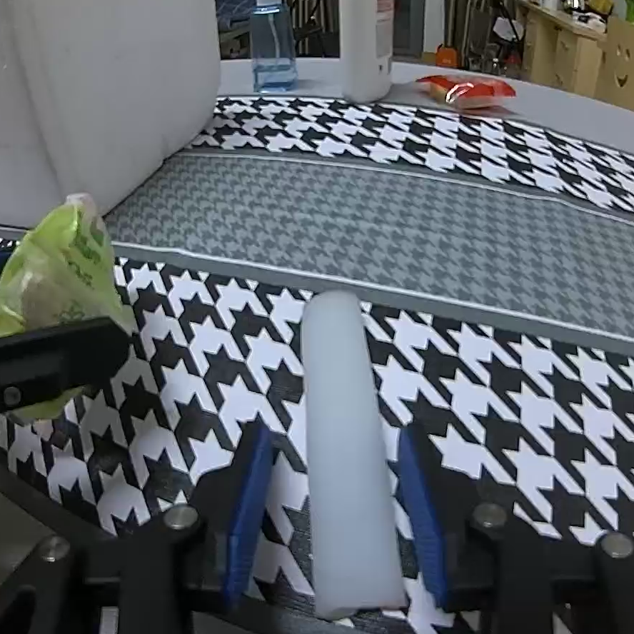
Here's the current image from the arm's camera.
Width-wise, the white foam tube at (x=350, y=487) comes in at 0.022 m.
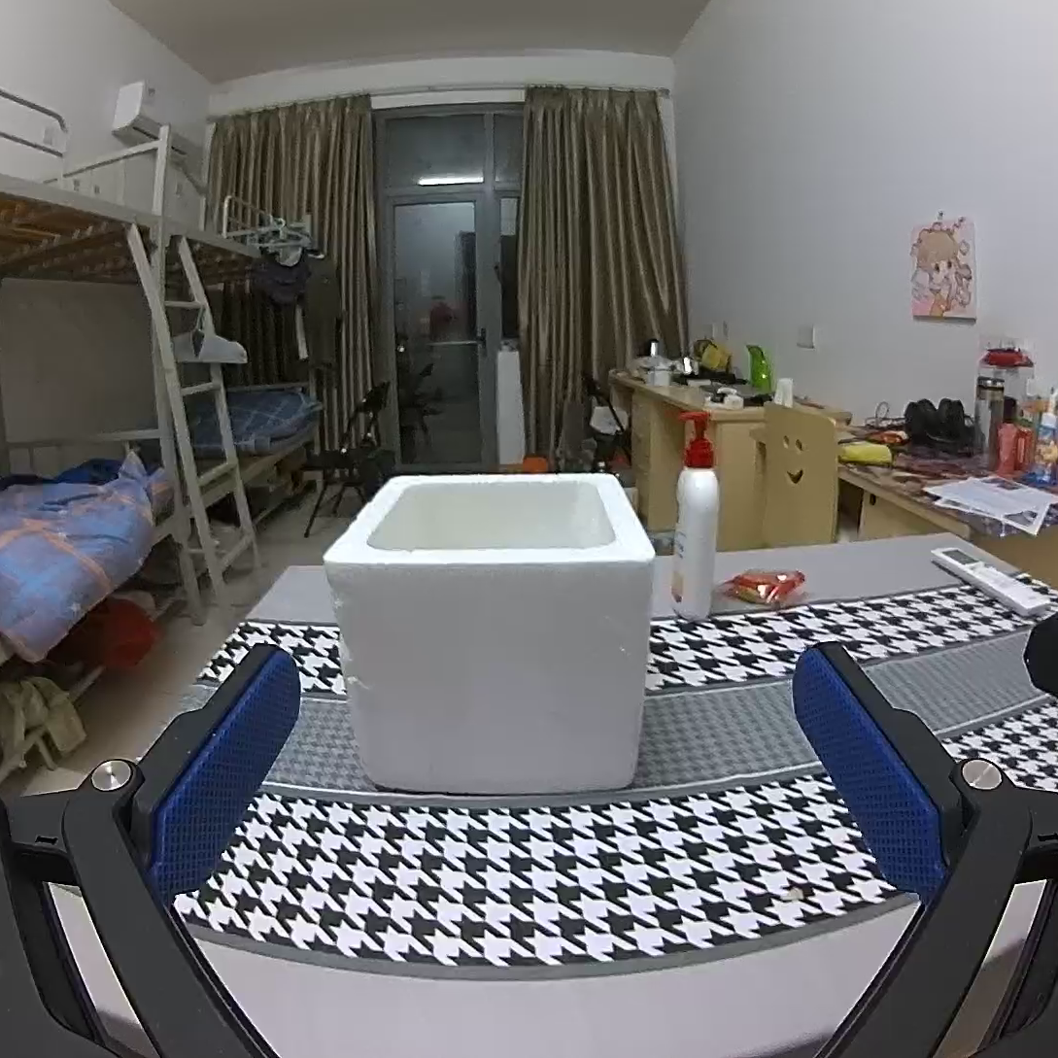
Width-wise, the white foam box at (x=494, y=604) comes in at 0.165 m.
